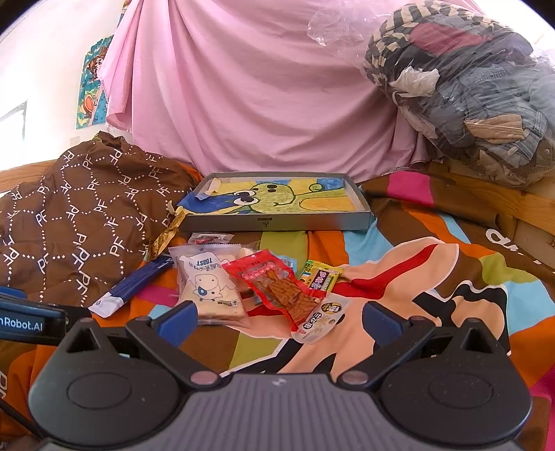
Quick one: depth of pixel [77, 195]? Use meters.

Estimated at 0.403 m.

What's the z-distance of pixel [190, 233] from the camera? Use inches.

It's 17.8 in away.

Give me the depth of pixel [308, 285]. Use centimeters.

33.8 cm.

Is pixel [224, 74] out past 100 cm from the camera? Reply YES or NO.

NO

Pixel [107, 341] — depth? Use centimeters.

6.3 cm.

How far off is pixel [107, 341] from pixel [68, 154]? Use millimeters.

Best guess: 635 mm.

